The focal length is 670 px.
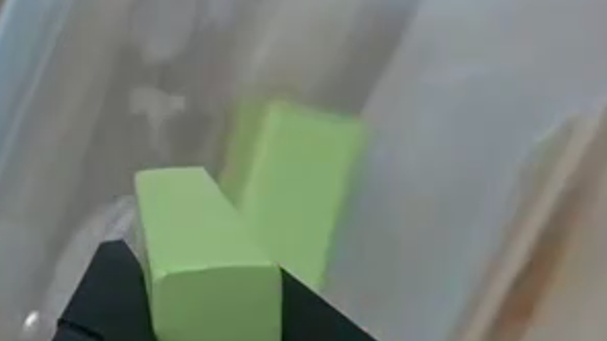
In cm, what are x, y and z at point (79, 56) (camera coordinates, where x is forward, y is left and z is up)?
(20.0, 7.0, 3.6)

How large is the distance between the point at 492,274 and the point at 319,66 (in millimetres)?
107

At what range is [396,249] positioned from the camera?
253 mm

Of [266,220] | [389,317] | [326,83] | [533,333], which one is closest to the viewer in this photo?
[266,220]

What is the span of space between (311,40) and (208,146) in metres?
0.05

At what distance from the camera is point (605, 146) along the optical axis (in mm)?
277

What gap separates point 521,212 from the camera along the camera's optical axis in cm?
26.9

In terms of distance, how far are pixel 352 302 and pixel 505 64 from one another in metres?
0.10

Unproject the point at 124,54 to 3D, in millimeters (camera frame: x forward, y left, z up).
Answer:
(205, 57, 37)

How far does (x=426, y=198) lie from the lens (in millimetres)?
254

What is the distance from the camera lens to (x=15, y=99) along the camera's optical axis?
19.5cm

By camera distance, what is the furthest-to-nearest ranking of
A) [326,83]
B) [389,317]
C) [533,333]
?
[533,333] → [389,317] → [326,83]

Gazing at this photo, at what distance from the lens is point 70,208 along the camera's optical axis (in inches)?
8.14

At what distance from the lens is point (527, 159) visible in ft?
0.87

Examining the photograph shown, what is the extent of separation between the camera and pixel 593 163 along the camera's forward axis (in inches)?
10.89

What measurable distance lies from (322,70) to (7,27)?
103mm

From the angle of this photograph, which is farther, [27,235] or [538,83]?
[538,83]

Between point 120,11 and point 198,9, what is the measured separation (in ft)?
0.08

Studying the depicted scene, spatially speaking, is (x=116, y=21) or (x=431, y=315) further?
(x=431, y=315)

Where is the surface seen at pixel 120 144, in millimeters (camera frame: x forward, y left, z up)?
(209, 59, 8)

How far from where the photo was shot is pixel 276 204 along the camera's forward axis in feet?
0.64

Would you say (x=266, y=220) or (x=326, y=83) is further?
(x=326, y=83)
